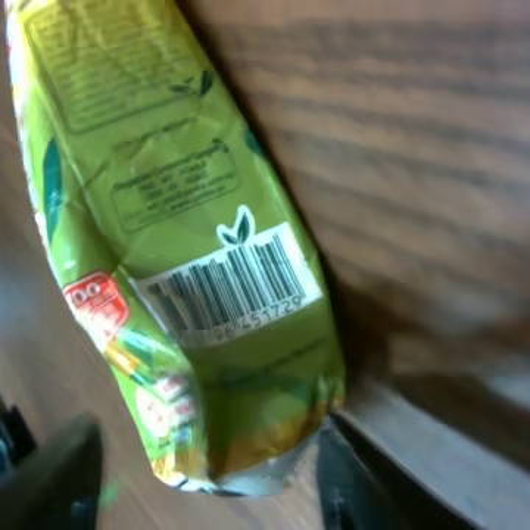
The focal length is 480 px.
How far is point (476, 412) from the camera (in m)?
0.088
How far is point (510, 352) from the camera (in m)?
0.080
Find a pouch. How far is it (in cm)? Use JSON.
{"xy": [168, 234], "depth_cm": 10.1}
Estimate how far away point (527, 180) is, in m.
0.071
